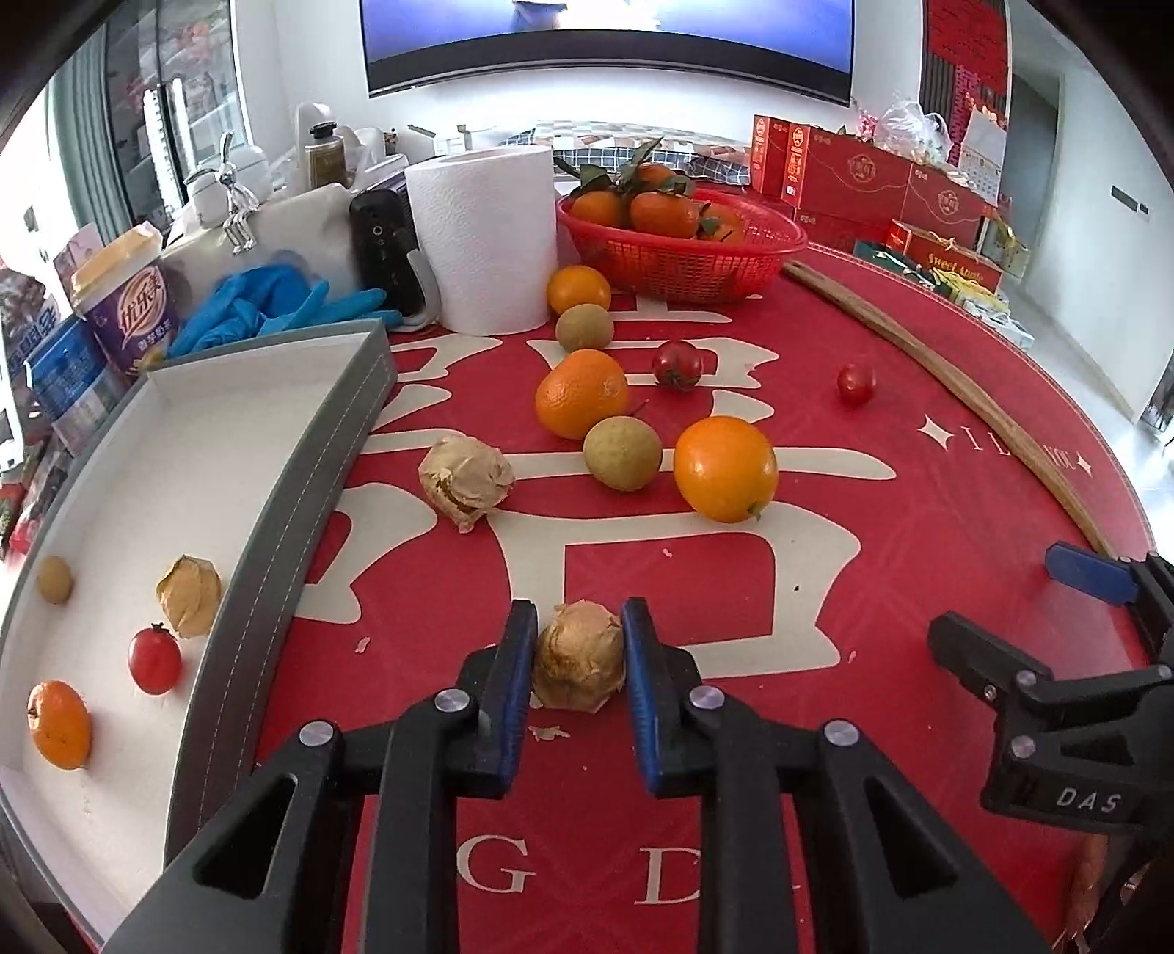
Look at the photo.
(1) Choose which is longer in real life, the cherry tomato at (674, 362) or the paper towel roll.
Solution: the paper towel roll
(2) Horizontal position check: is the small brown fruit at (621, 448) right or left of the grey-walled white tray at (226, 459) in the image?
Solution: right
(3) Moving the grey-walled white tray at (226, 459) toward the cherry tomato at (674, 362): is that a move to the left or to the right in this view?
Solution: right
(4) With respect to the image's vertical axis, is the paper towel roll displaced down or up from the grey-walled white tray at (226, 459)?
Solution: up
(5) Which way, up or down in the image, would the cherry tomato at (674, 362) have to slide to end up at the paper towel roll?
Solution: up
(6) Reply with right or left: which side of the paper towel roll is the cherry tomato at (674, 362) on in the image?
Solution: right
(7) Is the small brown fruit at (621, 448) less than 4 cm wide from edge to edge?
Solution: yes
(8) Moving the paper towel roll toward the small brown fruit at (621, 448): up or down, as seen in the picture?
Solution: down
